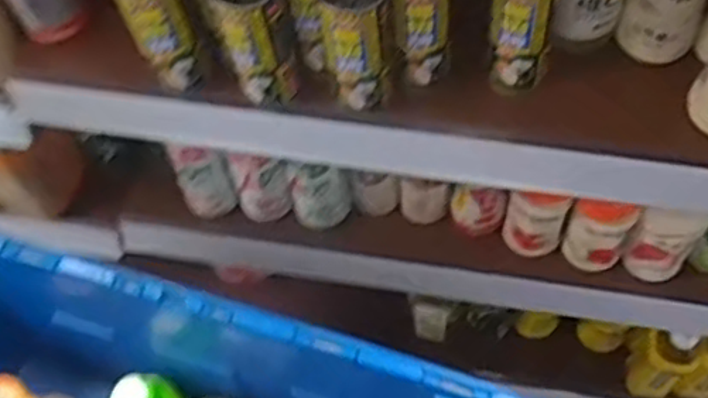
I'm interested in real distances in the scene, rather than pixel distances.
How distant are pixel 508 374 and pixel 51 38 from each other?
2.463ft

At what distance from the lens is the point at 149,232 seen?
39.54 inches

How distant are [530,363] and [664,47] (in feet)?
1.98

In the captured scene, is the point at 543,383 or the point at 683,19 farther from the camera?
the point at 543,383

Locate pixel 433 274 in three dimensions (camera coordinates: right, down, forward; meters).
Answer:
(0.093, 0.088, 0.966)

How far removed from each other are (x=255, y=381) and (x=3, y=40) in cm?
38.1

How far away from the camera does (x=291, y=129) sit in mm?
705

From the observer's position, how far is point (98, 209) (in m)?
1.03

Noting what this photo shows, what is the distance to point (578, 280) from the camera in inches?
36.40

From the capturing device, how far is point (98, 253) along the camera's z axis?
101.5 centimetres

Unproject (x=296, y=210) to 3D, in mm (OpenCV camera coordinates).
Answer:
(-66, 14, 953)

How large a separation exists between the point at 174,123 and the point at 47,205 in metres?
0.36

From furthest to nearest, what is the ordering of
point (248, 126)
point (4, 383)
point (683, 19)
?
point (4, 383) > point (248, 126) > point (683, 19)

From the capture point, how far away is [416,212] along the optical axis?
0.95 metres

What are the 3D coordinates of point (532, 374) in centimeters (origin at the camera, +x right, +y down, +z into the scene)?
(25.0, 24.7, 115.8)

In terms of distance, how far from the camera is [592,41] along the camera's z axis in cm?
68.6

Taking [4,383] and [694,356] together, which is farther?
[694,356]

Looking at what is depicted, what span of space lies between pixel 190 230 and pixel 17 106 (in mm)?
306

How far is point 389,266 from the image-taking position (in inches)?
38.13

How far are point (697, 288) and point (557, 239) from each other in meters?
0.17

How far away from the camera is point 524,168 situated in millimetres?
689

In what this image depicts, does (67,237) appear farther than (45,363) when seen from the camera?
Yes

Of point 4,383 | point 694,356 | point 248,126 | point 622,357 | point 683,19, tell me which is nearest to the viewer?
point 683,19
